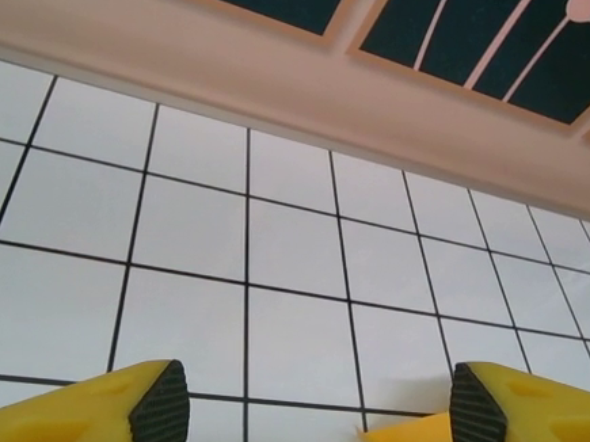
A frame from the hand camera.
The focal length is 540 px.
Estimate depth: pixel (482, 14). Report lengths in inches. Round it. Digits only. 21
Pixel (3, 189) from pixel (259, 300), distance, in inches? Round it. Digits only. 9
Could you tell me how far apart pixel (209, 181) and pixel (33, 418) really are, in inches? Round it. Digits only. 18
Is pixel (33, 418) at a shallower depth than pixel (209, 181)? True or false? true
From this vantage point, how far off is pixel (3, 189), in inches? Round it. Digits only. 17
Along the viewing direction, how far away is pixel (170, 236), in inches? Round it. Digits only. 18
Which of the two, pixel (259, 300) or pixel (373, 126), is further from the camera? pixel (373, 126)
